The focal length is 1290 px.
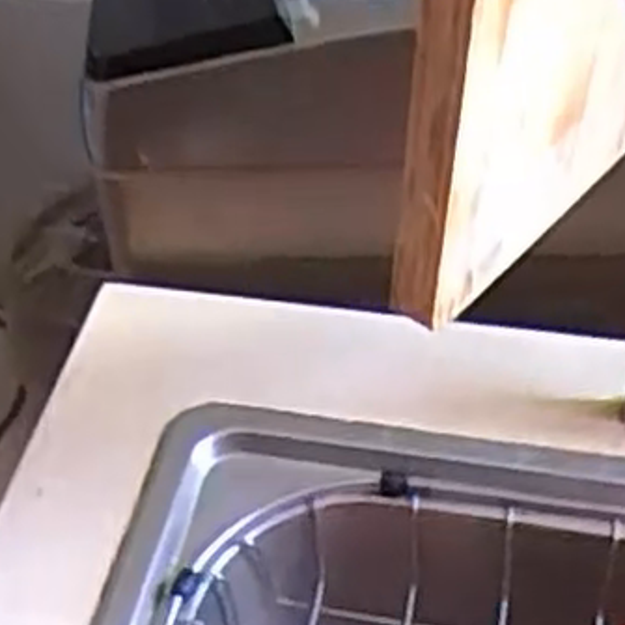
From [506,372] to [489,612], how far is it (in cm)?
13.3

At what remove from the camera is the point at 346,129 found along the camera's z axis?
71.7cm

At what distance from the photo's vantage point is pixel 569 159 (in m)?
0.459

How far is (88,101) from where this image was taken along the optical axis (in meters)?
0.747

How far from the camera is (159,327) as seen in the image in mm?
753

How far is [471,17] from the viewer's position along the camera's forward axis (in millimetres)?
355

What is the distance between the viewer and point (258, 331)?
749mm

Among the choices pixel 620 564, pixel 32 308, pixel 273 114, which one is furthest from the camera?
pixel 32 308

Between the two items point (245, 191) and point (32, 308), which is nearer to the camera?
point (245, 191)

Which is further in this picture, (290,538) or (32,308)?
(32,308)

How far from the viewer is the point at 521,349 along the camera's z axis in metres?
0.742

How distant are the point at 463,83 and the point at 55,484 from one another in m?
0.393

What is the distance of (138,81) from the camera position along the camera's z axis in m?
0.725

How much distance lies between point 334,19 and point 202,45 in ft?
0.241

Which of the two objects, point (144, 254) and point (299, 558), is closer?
point (299, 558)

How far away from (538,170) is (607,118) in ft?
0.164

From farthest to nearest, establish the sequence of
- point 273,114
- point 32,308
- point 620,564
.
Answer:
point 32,308
point 273,114
point 620,564

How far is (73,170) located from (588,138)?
1.326 metres

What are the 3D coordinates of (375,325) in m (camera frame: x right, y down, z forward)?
(0.036, 0.008, 0.751)

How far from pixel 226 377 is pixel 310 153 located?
13.5 centimetres

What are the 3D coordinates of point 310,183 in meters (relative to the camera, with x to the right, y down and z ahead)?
(-0.001, -0.074, 0.745)

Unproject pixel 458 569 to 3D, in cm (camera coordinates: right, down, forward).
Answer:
(7.6, 13.5, 67.8)

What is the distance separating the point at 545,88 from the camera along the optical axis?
0.418m
